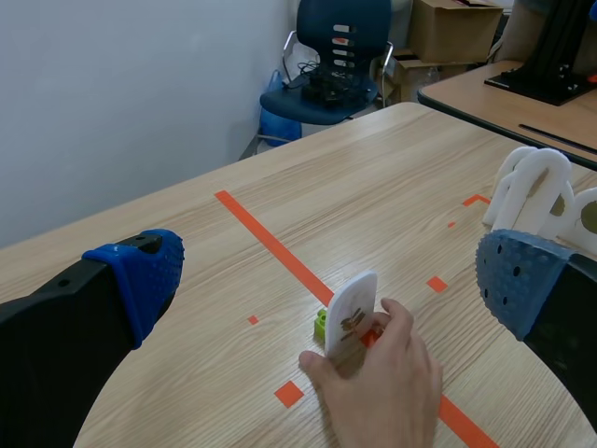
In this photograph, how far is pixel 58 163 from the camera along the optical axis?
0.822m

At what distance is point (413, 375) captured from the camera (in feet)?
0.957

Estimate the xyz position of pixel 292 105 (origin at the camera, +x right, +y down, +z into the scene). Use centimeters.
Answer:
(-4.3, -56.1, 163.7)

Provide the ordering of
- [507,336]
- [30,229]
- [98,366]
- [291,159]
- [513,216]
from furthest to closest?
[30,229]
[291,159]
[513,216]
[507,336]
[98,366]

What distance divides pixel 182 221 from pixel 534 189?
1.464 feet

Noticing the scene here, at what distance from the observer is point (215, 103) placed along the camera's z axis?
1.531m

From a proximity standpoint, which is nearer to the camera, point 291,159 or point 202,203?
point 202,203

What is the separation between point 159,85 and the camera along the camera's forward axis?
1130 mm

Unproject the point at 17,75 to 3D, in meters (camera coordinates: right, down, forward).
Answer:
(-0.549, -0.301, 0.700)

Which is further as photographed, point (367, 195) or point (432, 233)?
point (367, 195)

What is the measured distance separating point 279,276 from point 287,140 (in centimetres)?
180.4

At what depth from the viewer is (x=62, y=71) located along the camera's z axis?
2.597 ft

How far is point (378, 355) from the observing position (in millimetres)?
296

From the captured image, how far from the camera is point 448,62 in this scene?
7.821 ft

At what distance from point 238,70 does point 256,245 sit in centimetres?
145.5

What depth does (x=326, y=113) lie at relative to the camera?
157.7cm

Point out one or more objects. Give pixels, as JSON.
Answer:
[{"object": "small green block", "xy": [320, 323]}]

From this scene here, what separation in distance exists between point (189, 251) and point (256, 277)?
0.101 metres
